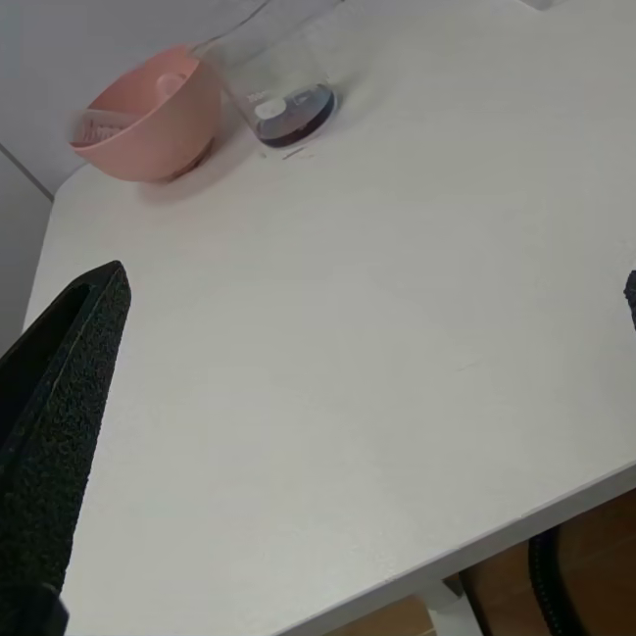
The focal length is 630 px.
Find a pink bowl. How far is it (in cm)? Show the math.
Position in the image: (161, 145)
Opposite edges: (105, 172), (210, 67)
Size in the image = sqrt((210 - 105)**2 + (172 - 67)**2) = 148 px
Physical size ~ 12.7 cm
Depth = focal length * physical size / size in the image = 630 * 12.7 / 148 = 54.1 cm
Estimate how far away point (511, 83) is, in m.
0.422
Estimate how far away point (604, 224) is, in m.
0.311
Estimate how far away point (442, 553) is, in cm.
24.7
